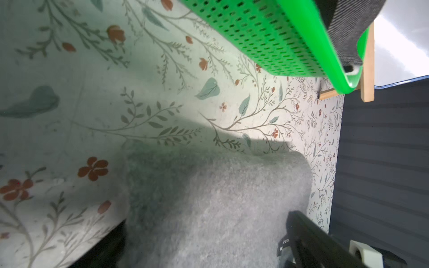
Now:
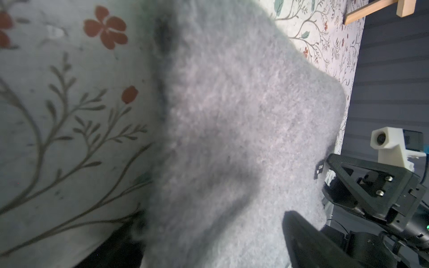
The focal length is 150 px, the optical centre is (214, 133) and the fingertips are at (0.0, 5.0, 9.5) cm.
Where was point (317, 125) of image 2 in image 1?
[270, 213]
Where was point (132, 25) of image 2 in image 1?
[113, 161]
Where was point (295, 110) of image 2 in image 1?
[240, 210]
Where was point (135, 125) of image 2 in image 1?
[105, 228]
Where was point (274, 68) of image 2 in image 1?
[216, 189]
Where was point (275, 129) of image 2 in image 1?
[220, 228]
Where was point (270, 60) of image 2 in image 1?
[212, 185]
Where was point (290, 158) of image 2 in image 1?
[241, 246]
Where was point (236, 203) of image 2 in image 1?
out of view
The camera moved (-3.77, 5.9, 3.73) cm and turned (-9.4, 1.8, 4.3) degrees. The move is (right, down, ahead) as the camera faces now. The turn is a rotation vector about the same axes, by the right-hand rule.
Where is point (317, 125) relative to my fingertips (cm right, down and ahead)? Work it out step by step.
Match in image 1: (270, 213)
Lens distortion: small, but non-square pixels can throw off triangulation
Depth by eye ≈ 16.7 cm
Right of the camera = (x - centre x) · depth / focal length = (317 - 214) · 16.7 / 150 = 11.5 cm
Down from the camera = (y - centre y) · depth / focal length = (125 - 133) · 16.7 / 150 = -0.9 cm
Offset = (right, down, depth) - fingertips = (11.5, -0.9, 16.7) - (0.0, 5.0, 9.5) = (11.5, -5.9, 7.2) cm
Would the fingertips close on that exact spot? no
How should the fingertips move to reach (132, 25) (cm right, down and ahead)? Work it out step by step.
Match in image 1: (113, 161)
Lens distortion: small
Corrected for the turn = (113, 161) rotated by (9.4, -1.8, -4.3) degrees = (110, 144)
Shift in y = 144 - 25 = 119 px
Pixels from centre = 144 - 133 = 11 px
Depth = (focal length · move down - pixels from centre · move ahead) / shift = (150 · 5.9 - 11 · 3.73) / 119 = (885 - 41.03) / 119 = 843.97 / 119 = 7.1 cm
Right of the camera ≈ -3.8 cm
Down from the camera ≈ -4.8 cm
Offset = (right, down, depth) - fingertips = (-3.8, -4.8, 7.1) - (0.0, 5.0, 9.5) = (-3.8, -9.8, -2.4) cm
Would the fingertips close on that exact spot? no
